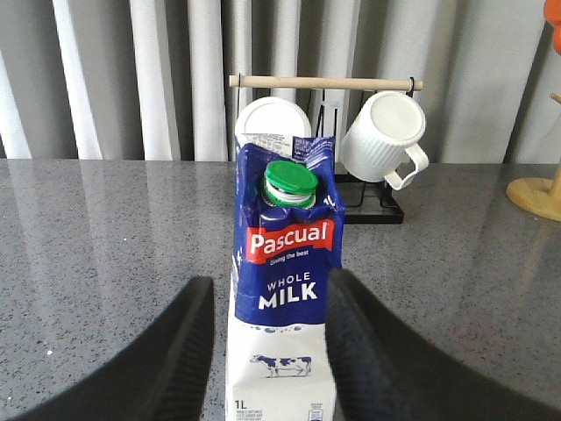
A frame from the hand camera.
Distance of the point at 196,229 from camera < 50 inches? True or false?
True
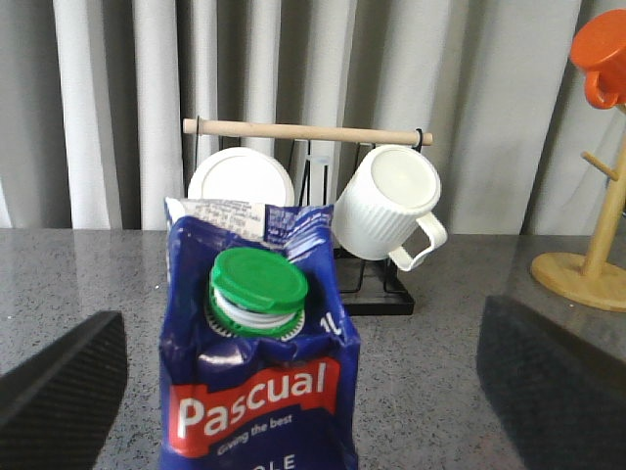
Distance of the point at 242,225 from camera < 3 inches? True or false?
False
